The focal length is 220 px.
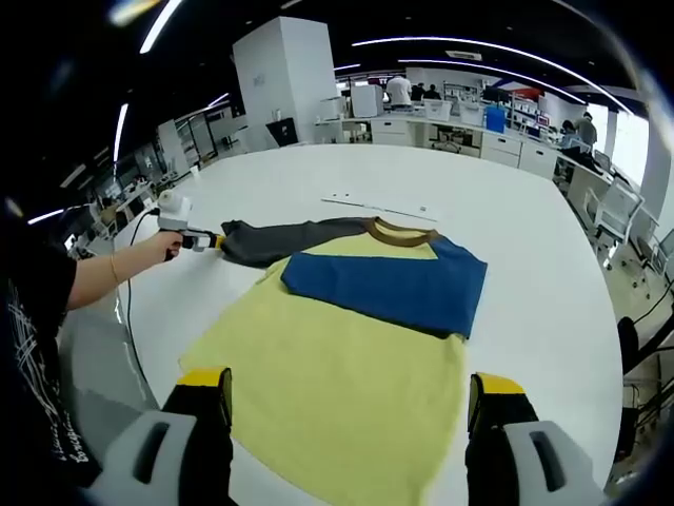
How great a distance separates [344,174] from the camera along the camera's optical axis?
674 mm

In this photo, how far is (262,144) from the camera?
2.63 metres

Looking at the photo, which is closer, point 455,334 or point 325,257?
point 455,334

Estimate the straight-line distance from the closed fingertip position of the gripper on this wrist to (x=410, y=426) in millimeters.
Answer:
125

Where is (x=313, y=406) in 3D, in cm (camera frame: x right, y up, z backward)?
(-3.7, -14.7, -20.7)

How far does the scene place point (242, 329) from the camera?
29.0 centimetres

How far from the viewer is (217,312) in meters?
0.32

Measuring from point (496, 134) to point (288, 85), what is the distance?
2.33 m

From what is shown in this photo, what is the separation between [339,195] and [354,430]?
52.0cm

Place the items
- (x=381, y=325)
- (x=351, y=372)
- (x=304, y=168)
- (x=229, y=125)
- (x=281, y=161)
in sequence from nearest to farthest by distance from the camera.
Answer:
(x=351, y=372), (x=381, y=325), (x=304, y=168), (x=281, y=161), (x=229, y=125)

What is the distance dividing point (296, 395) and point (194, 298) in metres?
0.28

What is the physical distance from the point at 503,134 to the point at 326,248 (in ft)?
7.06

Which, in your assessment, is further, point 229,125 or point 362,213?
point 229,125

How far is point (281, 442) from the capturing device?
177mm

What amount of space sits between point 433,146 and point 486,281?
3972mm

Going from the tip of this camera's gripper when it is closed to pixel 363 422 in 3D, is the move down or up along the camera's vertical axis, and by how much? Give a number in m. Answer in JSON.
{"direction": "down", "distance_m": 0.099}

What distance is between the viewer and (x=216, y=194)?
77.8 cm

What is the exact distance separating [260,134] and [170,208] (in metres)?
3.01

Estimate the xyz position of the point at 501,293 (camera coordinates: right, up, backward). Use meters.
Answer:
(0.233, -0.034, -0.276)

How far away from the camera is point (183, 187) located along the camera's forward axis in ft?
3.71

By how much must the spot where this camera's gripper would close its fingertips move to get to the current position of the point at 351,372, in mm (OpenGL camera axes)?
(-7, -59, -105)

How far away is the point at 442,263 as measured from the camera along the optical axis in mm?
332

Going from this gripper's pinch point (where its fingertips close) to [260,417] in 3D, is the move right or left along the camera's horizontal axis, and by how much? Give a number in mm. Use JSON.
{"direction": "left", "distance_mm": 110}

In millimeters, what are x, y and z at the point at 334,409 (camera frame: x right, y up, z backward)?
(-14, -147, -203)

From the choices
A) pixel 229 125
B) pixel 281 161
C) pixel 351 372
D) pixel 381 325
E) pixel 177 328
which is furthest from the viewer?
pixel 229 125

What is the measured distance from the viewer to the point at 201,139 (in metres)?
4.43

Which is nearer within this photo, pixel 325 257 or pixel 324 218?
pixel 325 257
